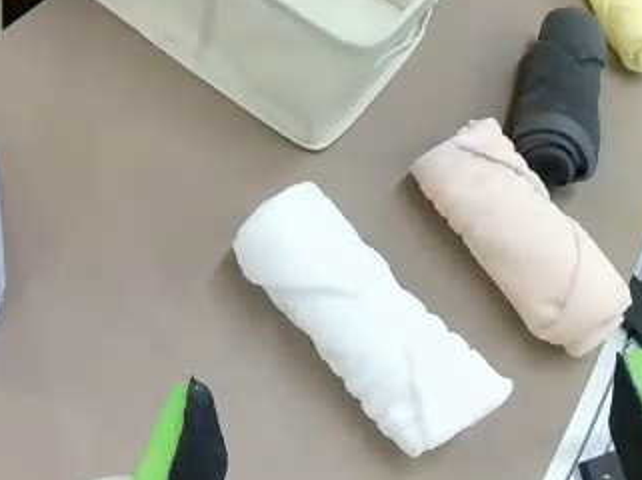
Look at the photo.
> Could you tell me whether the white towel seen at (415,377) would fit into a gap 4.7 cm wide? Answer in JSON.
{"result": false}
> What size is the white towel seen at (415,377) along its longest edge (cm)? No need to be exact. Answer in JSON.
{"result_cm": 21}
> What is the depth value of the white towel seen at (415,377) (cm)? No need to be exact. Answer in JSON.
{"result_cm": 47}
